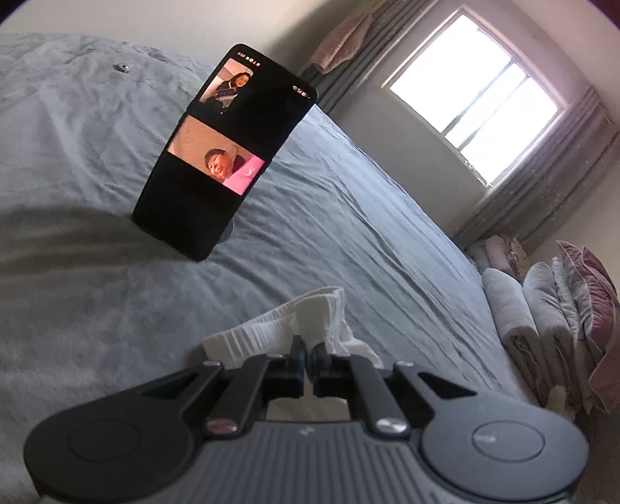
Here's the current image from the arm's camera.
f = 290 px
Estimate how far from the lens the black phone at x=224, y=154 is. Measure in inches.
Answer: 7.7
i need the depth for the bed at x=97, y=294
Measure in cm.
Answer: 13.9
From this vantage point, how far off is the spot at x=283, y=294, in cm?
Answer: 25.5
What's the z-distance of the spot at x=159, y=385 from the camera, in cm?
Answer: 7.5
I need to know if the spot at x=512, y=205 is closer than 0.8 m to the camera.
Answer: No
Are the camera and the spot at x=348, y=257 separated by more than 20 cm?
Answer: Yes
